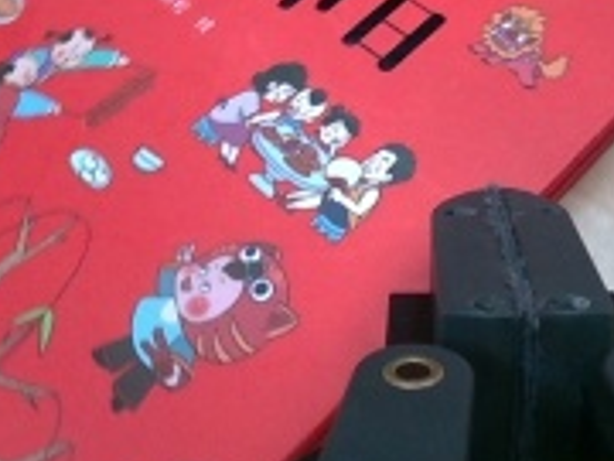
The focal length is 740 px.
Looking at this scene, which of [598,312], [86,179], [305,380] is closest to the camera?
[598,312]

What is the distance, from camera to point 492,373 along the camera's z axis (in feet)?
0.222

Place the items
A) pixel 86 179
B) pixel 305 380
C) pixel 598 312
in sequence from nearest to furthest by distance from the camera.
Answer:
pixel 598 312
pixel 305 380
pixel 86 179

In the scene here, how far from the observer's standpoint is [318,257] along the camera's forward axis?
9.9 cm

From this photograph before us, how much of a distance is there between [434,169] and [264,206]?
0.024m

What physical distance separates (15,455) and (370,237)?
0.051 m

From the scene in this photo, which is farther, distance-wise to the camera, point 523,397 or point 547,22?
point 547,22

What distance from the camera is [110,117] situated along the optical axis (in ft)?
0.402

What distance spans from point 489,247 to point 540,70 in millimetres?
39

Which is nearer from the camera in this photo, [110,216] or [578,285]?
[578,285]

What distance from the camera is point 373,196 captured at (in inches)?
3.98

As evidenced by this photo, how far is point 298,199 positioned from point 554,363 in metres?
0.048

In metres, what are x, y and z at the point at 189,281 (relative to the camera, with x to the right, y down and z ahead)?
(-0.015, 0.007, 0.103)

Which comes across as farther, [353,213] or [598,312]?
[353,213]

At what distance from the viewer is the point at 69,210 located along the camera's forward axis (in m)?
0.114

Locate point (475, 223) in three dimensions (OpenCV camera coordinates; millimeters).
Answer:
(19, -1, 81)

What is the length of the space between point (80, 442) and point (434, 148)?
0.193 ft

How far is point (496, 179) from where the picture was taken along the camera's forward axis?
97 mm

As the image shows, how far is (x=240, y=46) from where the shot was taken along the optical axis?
12.4 cm

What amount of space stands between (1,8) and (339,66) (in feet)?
0.245

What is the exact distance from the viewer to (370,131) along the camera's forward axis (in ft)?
0.347

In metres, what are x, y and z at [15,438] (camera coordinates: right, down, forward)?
(-0.036, 0.026, 0.100)

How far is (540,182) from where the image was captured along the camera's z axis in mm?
95
